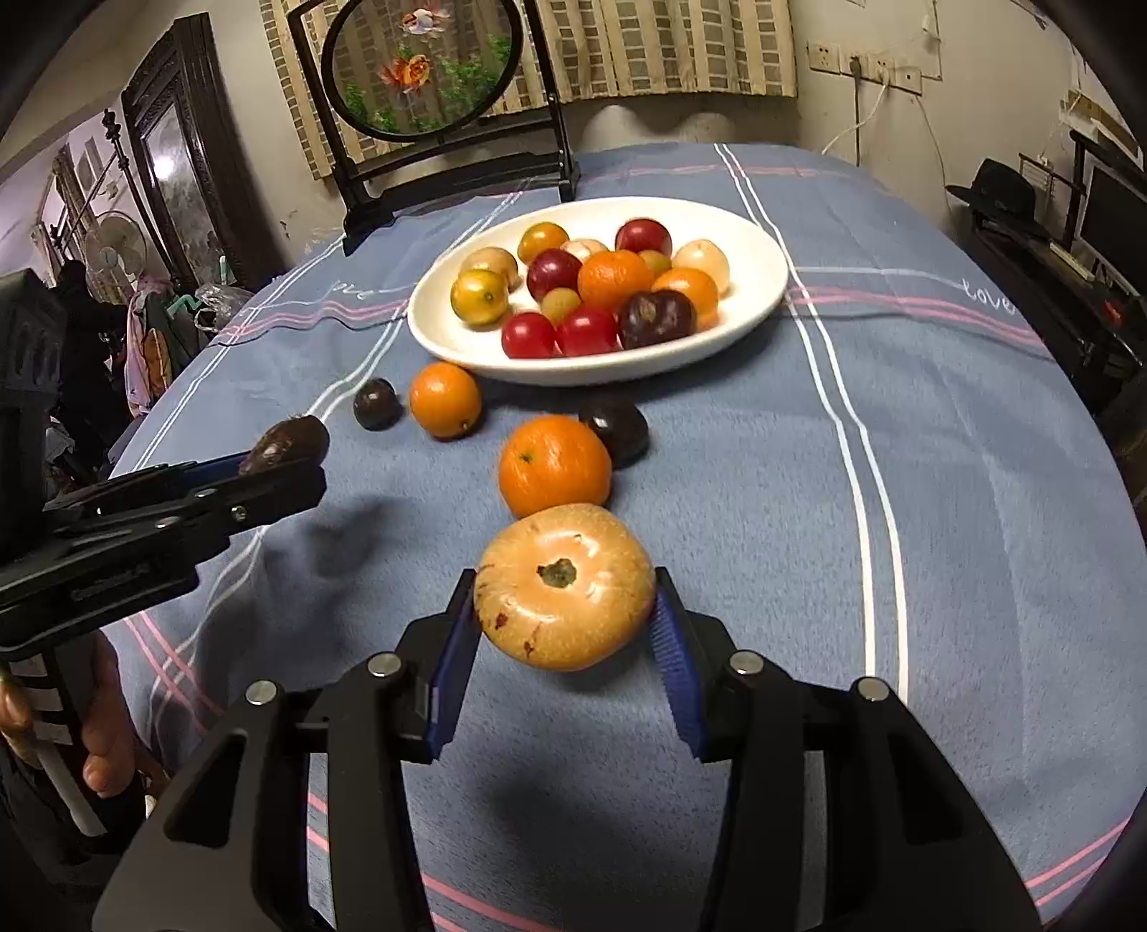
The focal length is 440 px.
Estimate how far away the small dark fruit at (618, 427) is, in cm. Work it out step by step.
Physical size: about 3.0 cm
Endpoints: (598, 399), (640, 457)
Apparent size = sqrt((640 - 598)^2 + (457 - 399)^2) = 72 px
Distance from the camera = focal length * physical size / apparent size = 440 * 3.0 / 72 = 18.3 cm
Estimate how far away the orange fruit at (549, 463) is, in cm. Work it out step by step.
Physical size: about 4.3 cm
Endpoints: (497, 472), (609, 454)
Apparent size = sqrt((609 - 497)^2 + (472 - 454)^2) = 113 px
Distance from the camera = focal length * physical size / apparent size = 440 * 4.3 / 113 = 16.7 cm
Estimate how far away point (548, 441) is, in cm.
16.1
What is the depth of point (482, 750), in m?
0.122
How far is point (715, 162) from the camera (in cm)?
45.5
